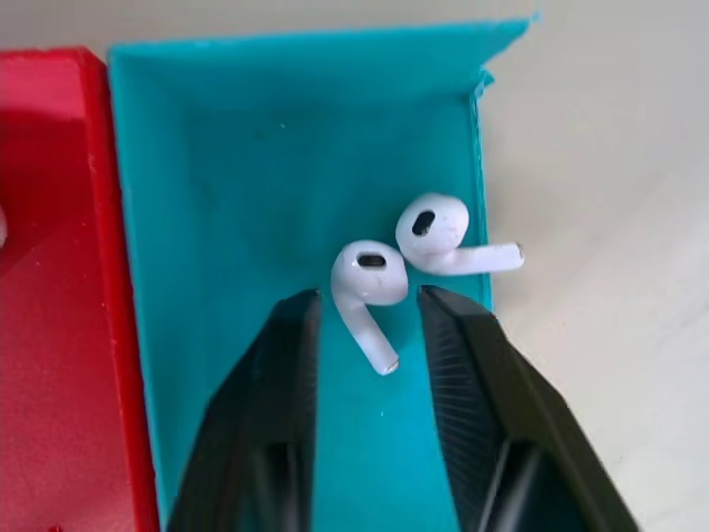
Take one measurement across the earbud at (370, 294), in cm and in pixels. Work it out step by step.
Actual size ≈ 3.1 cm
Edge pixels: (370, 241), (370, 362)
Size in pixels = 362 - 241 = 121 px
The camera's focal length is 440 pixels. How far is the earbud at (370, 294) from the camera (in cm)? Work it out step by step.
Distance from the camera = focal length · actual size / size in pixels = 440 · 3.1 / 121 = 11.3 cm
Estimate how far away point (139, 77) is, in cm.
9.1
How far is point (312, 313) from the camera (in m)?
0.084
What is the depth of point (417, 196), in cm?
12.0
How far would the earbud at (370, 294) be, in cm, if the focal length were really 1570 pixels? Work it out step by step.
Distance from the camera = focal length · actual size / size in pixels = 1570 · 3.1 / 121 = 40.2 cm
